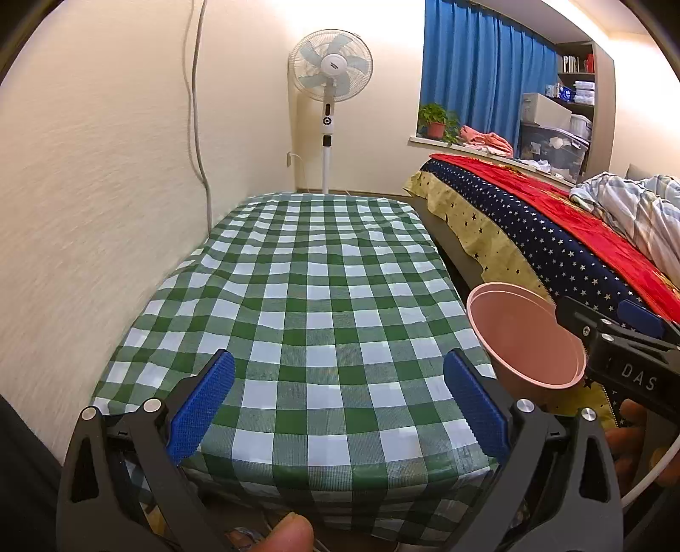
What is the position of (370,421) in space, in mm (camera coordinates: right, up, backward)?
(26, -125, -203)

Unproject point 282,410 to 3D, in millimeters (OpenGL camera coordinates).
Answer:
(-51, -117, -206)

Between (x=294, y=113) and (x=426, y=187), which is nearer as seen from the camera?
(x=426, y=187)

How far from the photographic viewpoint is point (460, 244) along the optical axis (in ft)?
2.663

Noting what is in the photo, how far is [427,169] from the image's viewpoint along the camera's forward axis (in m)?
1.142

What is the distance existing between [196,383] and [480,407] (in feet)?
0.331

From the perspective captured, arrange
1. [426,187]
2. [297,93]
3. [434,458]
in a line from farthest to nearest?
[297,93] > [426,187] > [434,458]

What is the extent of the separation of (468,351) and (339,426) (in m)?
0.172

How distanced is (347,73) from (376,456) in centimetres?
146.9

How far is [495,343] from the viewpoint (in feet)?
1.552

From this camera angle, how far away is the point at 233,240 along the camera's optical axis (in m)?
0.462

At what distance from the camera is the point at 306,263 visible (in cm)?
42.1

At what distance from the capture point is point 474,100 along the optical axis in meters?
1.762

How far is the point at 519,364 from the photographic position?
0.442 meters

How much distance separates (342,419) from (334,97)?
1457mm

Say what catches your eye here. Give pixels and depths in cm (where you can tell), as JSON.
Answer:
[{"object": "standing fan", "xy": [330, 65], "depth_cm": 95.9}, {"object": "blue curtain", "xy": [480, 69]}, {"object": "potted plant", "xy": [436, 122], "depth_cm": 159.0}, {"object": "tabletop", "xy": [314, 297], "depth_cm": 35.8}]

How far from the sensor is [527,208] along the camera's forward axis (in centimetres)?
49.1

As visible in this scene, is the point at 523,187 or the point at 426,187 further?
the point at 426,187
